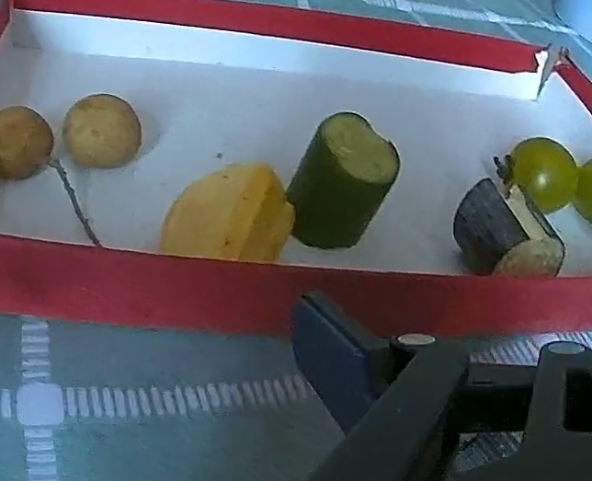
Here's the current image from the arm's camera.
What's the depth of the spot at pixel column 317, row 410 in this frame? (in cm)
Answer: The spot at pixel column 317, row 410 lies at roughly 20.2 centimeters from the camera.
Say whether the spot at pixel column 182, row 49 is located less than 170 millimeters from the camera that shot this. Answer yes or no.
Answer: no
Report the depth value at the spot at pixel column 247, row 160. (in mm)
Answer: The camera is separated from the spot at pixel column 247, row 160 by 286 millimeters.
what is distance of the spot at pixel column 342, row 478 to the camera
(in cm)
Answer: The camera sees the spot at pixel column 342, row 478 at a depth of 7.2 centimeters.
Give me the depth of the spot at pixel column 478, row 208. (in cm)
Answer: Measured from the camera, the spot at pixel column 478, row 208 is 25.7 centimeters away.
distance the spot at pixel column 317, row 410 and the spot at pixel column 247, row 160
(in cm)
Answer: The 3D distance between the spot at pixel column 317, row 410 and the spot at pixel column 247, row 160 comes to 12.2 centimeters.
